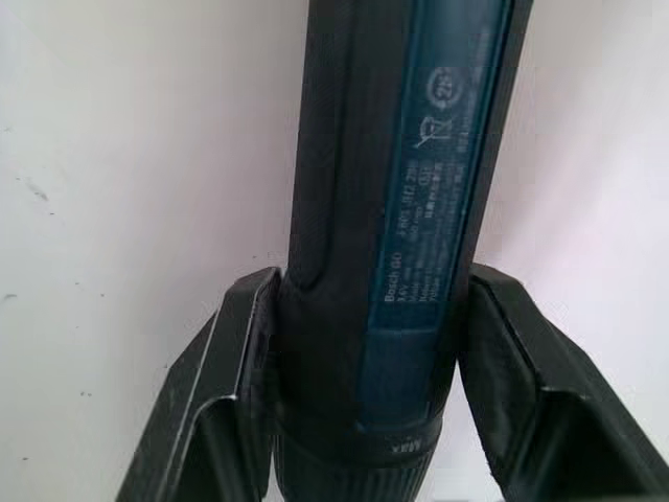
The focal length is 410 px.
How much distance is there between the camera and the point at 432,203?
0.062 meters

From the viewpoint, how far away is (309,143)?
0.069 meters

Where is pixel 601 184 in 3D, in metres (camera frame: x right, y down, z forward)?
(0.065, -0.015, 0.099)

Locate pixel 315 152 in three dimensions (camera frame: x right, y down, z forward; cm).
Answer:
(-0.3, -1.6, 6.8)

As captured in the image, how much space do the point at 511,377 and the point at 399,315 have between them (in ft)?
0.065

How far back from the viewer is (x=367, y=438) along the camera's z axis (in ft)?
0.249

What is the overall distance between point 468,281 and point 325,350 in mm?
29

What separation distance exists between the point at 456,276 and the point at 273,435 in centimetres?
4.9

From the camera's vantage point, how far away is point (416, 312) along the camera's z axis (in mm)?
68

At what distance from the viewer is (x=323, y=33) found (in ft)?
0.209

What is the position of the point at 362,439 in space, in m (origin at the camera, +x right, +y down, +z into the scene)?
(0.005, 0.036, 0.076)

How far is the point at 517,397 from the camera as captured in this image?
0.062 metres

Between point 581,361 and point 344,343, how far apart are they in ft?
0.122

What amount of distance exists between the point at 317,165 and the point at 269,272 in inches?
1.05

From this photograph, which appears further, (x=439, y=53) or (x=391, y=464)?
(x=391, y=464)

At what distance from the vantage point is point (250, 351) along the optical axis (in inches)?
2.53

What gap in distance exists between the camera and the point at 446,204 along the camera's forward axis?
0.063 m

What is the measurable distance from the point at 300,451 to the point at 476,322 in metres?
0.043

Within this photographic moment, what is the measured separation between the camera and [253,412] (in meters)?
0.064

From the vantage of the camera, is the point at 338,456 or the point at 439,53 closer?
the point at 439,53
